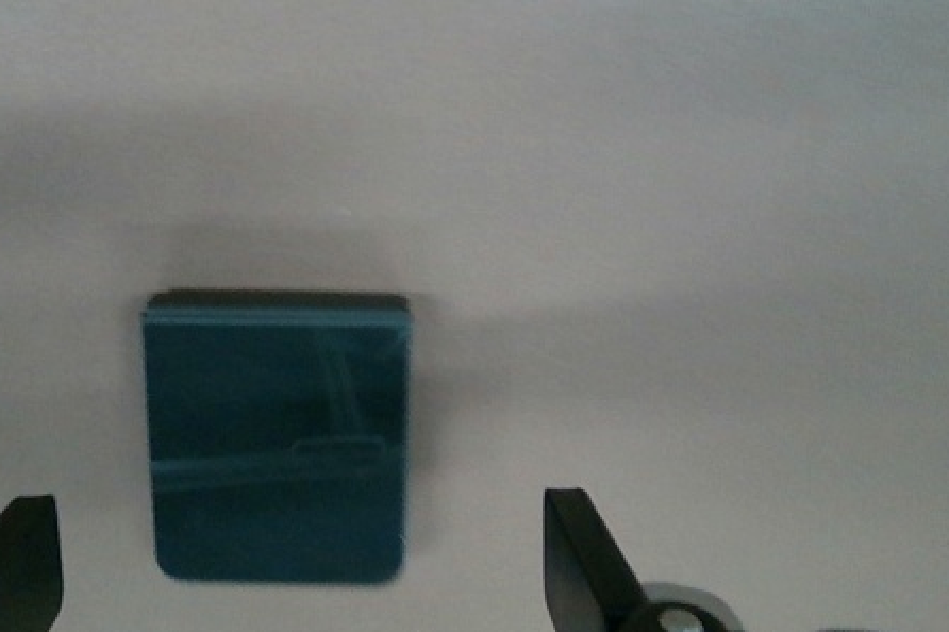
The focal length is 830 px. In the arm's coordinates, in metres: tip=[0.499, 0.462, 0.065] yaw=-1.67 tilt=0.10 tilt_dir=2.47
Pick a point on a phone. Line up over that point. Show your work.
Phone: pixel (279, 437)
Spot straight below the gripper: (323, 398)
Gap right in the picture ≈ -0.012 m
Gap up in the picture ≈ -0.011 m
Picture right, in the arm's axes = (cos(yaw), sin(yaw)) = (cos(-1.67), sin(-1.67)) = (-0.099, -0.995)
Picture up, in the arm's axes = (-sin(yaw), cos(yaw)) = (0.995, -0.099)
Move = gap right · picture right + gap up · picture up = -0.012 · (-0.099, -0.995) + (-0.011) · (0.995, -0.099) = (-0.010, 0.013) m
Goal = tip + move = (0.499, 0.462) + (-0.010, 0.013) = (0.489, 0.475) m
Length of the move = √((-0.010)² + 0.013²) = 0.016 m
Lined up before the move (within 0.02 m)? 0.016 < 0.02, so yes
